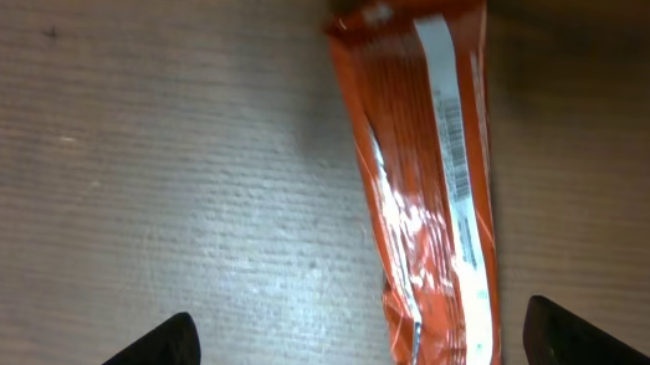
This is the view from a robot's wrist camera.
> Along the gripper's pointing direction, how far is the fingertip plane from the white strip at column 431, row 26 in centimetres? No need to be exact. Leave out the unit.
4
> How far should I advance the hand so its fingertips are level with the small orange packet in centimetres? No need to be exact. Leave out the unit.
3
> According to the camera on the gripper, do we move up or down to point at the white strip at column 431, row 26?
up
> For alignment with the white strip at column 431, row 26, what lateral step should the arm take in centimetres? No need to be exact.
right: 2
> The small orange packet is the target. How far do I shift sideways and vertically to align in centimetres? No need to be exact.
right: 3 and up: 0
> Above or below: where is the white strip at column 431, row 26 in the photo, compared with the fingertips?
above
